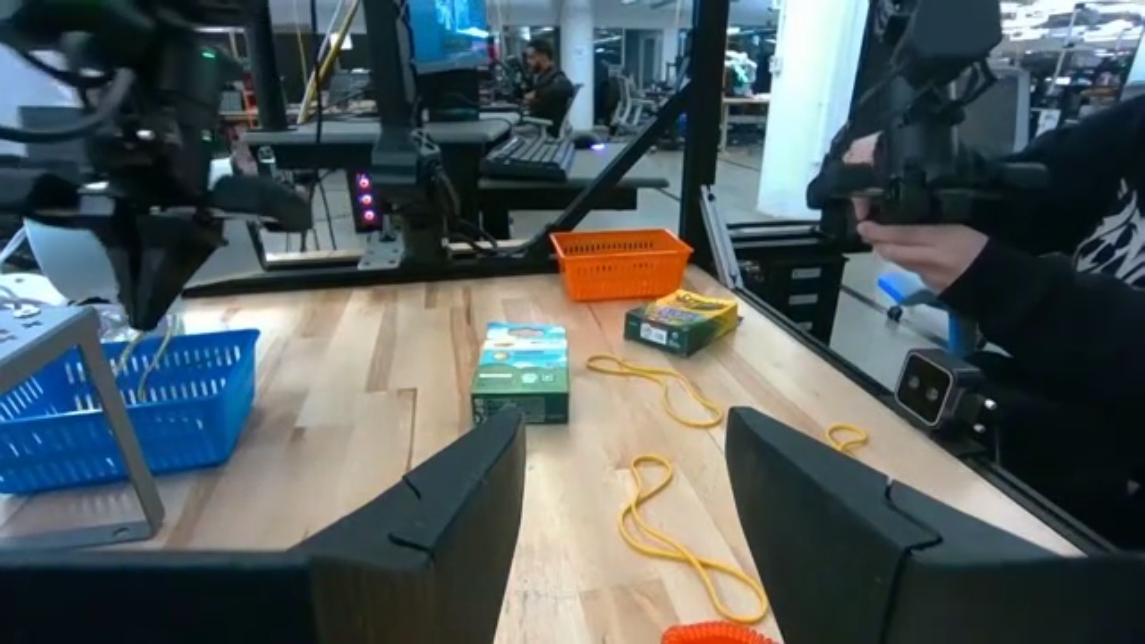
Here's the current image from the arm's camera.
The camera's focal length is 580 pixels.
Operator: As seen in the photo, which lies farther from the camera: the orange tray at (621,265) or the blue tray at (58,444)?
Robot: orange tray
Operator: I'm wondering whether the orange tray at (621,265) is less wide than 40 centimeters. Reply YES or NO.
Robot: YES
Operator: what is distance between the blue tray at (58,444) and the orange tray at (621,265)
In cm, please. Just the number.
Robot: 50.6
